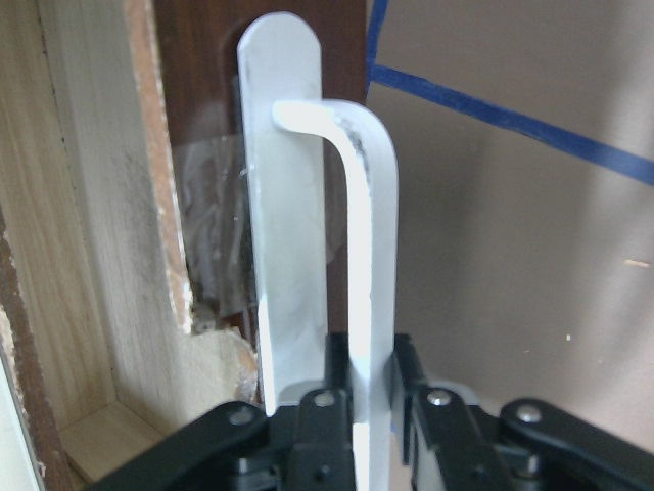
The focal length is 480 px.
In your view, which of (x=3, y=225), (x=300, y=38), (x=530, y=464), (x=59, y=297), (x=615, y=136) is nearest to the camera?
(x=530, y=464)

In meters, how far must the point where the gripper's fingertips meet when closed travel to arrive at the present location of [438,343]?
0.164

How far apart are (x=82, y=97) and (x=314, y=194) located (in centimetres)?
24.7

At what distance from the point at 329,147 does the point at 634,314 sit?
0.587 ft

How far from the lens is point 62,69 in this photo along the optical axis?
322 millimetres

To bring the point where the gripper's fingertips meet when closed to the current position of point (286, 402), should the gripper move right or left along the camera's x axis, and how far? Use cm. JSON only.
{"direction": "left", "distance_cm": 2.8}

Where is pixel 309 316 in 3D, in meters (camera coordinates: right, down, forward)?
(-0.009, 0.024, 0.159)

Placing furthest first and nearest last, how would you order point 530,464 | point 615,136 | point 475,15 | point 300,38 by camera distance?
point 475,15 → point 615,136 → point 300,38 → point 530,464

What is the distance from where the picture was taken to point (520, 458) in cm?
10.1

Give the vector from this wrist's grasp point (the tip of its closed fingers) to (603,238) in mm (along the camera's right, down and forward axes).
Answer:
(117, -41, 69)

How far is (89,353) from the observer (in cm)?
40.3

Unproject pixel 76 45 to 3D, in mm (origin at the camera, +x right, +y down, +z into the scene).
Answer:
(-165, -126, 304)

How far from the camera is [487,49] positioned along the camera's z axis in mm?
238

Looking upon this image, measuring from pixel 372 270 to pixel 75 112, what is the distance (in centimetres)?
29.3

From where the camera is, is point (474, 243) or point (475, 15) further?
point (474, 243)

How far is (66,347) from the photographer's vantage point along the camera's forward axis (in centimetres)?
38.6

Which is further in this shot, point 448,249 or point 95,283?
point 95,283

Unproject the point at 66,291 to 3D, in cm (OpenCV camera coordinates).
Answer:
(-21.1, 3.7, 37.6)

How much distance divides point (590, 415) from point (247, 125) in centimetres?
24.1

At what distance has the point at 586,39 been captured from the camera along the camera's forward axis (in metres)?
0.210

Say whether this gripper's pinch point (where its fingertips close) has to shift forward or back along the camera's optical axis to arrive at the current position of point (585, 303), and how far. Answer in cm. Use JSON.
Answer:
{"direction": "forward", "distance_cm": 8.4}

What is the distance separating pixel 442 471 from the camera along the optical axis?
0.261ft

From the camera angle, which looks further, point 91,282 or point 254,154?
point 91,282

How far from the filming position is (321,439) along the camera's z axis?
90 millimetres

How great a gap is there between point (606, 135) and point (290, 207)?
0.520 feet

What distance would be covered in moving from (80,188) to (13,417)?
0.196 m

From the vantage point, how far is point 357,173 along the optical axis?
0.395ft
